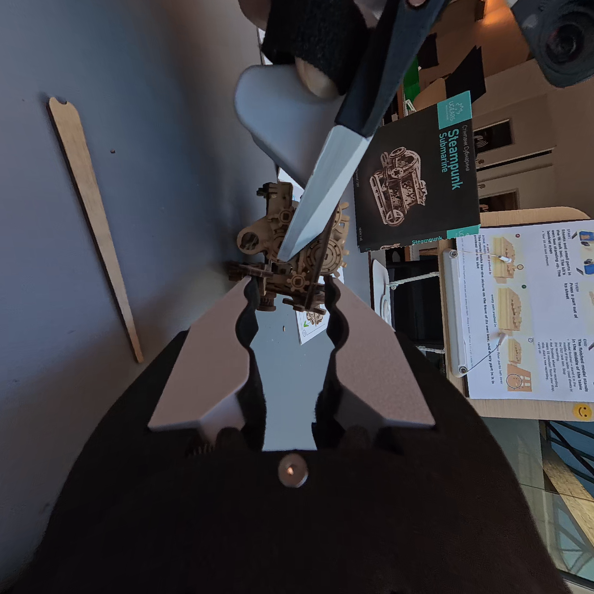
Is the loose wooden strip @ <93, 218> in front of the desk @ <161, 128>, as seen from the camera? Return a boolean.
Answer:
true
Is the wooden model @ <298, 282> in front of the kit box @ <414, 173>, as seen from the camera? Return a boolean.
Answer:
true
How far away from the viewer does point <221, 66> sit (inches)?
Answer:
6.6 inches
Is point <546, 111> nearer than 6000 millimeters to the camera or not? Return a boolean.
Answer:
true
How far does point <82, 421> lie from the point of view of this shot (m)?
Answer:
0.093 meters
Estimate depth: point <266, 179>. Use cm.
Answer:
20.5 centimeters
